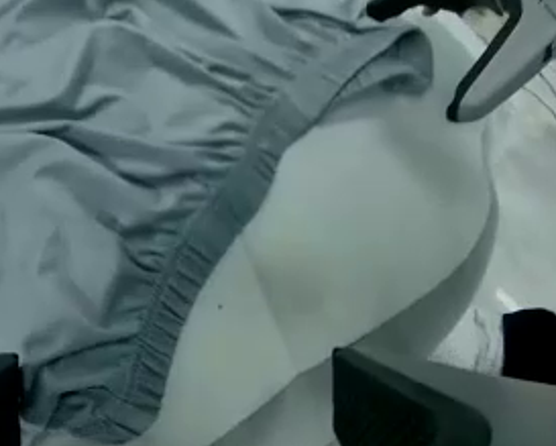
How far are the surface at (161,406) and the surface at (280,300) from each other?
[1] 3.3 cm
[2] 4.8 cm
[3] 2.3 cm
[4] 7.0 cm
[4]

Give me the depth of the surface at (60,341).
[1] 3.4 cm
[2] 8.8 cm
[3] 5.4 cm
[2]

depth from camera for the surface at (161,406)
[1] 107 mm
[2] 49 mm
[1]

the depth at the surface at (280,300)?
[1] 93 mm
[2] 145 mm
[2]

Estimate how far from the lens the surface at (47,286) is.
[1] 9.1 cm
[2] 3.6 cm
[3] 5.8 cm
[1]

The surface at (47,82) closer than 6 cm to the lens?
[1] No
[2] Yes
[1]

